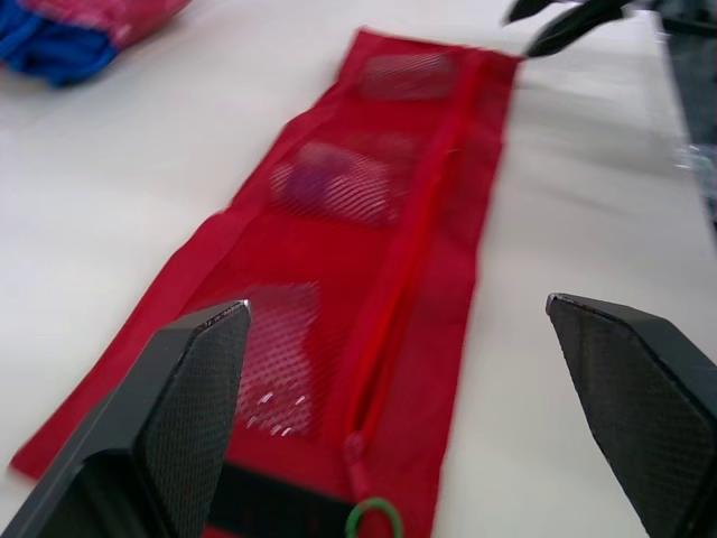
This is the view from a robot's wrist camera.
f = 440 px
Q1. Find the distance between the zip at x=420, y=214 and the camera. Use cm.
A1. Roughly 27 centimetres.

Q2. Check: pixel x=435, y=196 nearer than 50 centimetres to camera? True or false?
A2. true

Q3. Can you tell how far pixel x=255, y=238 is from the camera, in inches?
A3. The camera is 10 inches from pixel x=255, y=238.

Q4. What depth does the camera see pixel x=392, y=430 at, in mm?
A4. The depth is 188 millimetres.

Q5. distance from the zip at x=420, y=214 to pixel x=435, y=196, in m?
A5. That's roughly 0.02 metres.

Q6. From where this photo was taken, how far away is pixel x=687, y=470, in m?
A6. About 0.06 metres from the camera.

